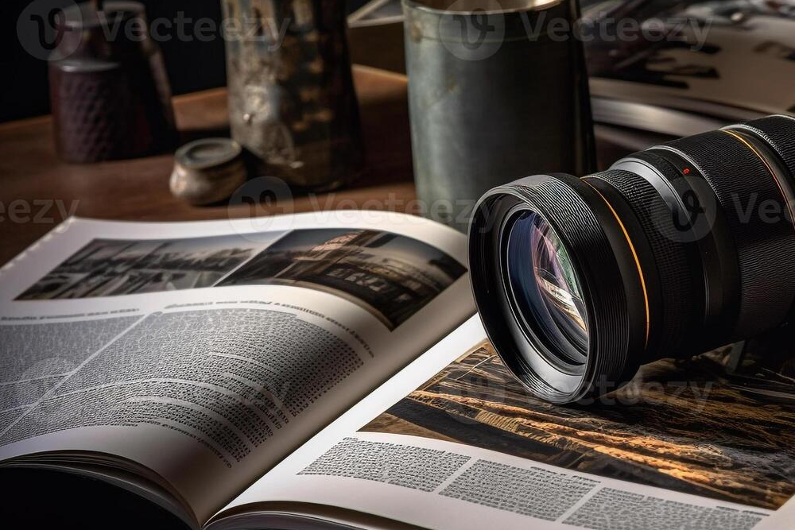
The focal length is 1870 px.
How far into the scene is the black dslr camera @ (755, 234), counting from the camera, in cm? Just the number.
68
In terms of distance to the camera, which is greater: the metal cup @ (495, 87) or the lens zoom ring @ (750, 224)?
metal cup
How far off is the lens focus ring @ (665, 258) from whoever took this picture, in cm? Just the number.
66
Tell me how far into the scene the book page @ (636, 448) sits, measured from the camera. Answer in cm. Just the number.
65
